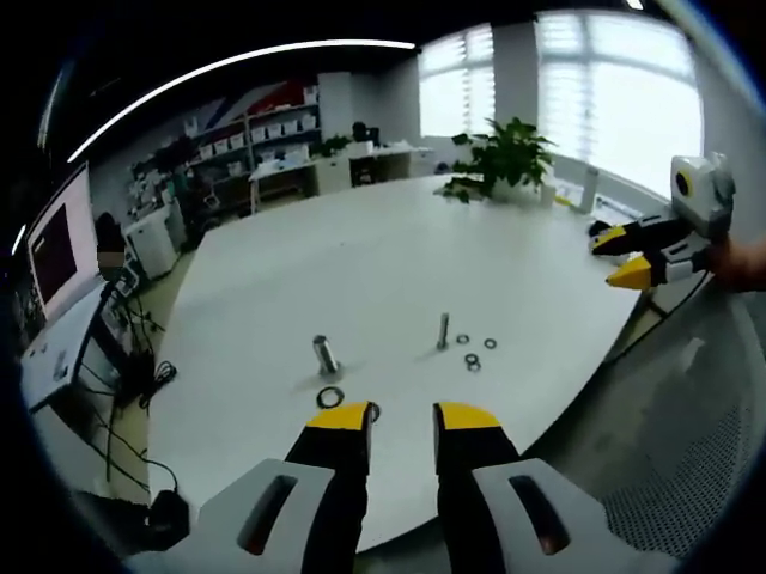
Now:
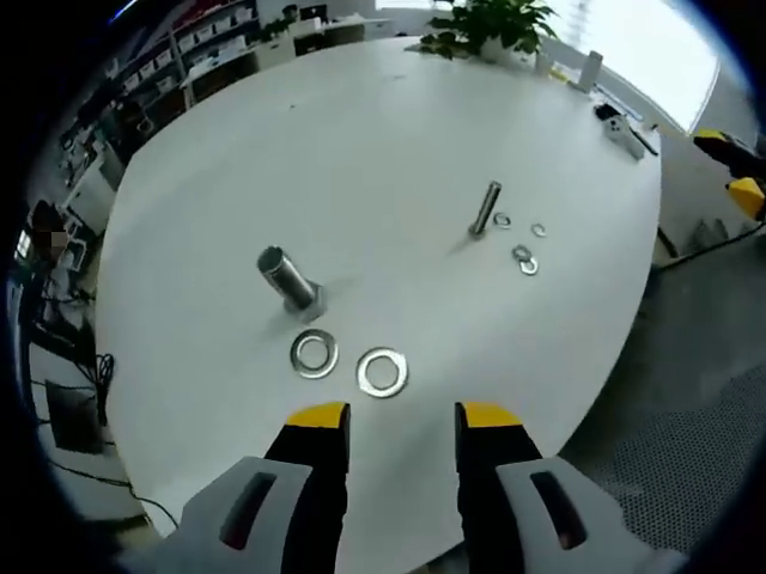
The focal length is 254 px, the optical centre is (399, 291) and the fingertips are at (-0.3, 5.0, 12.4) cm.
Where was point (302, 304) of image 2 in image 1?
[330, 370]
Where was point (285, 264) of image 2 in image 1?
[325, 345]
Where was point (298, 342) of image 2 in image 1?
[322, 392]
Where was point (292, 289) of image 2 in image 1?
[327, 360]
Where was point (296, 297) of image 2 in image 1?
[328, 365]
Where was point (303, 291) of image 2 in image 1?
[332, 364]
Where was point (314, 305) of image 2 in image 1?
[336, 374]
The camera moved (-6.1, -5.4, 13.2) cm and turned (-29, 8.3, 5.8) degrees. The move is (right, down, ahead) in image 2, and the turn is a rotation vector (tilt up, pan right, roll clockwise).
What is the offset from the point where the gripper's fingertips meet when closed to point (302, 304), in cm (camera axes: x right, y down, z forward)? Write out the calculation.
Same point in image 1: (330, 370)
Lens distortion: too large to triangulate
Depth ~ 16.7 cm
Right of the camera ~ -6.7 cm
Down from the camera ~ 0.9 cm
Offset = (right, down, depth) - fingertips = (-6.7, 0.9, 16.7) - (-0.3, 5.0, 12.4) = (-6.4, -4.1, 4.3) cm
Would the fingertips close on that exact spot? no
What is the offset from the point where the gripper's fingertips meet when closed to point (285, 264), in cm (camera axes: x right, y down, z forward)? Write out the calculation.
Same point in image 1: (325, 345)
Lens distortion: too large to triangulate
Depth ~ 13.1 cm
Right of the camera ~ -6.3 cm
Down from the camera ~ -1.5 cm
Offset = (right, down, depth) - fingertips = (-6.3, -1.5, 13.1) - (-0.3, 5.0, 12.4) = (-6.0, -6.5, 0.7) cm
Would the fingertips close on that exact spot? no
